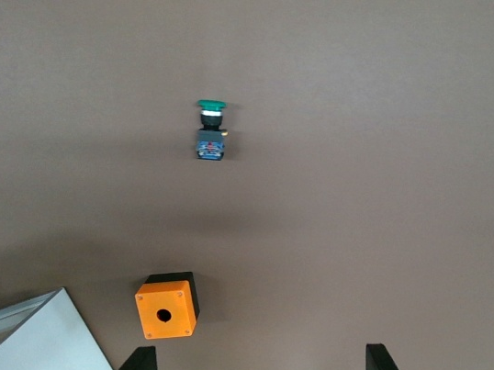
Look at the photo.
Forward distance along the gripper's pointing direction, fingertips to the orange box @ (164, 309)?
I'd say 35.9 cm.
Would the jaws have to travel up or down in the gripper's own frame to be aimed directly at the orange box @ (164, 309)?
Shift down.
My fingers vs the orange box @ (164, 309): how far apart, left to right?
Estimate: 16.6 cm left.
